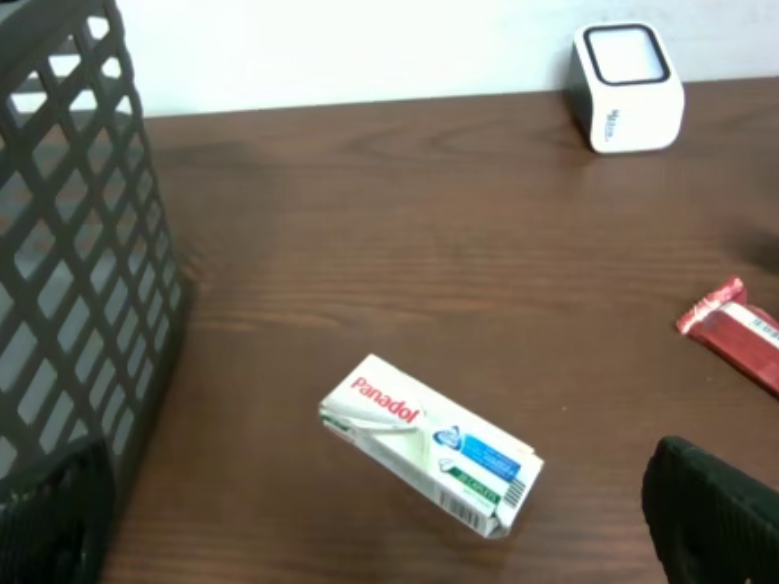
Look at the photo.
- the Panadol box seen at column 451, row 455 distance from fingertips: 247 millimeters
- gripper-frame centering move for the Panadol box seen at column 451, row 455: 40 millimeters to the right; 170 millimeters down
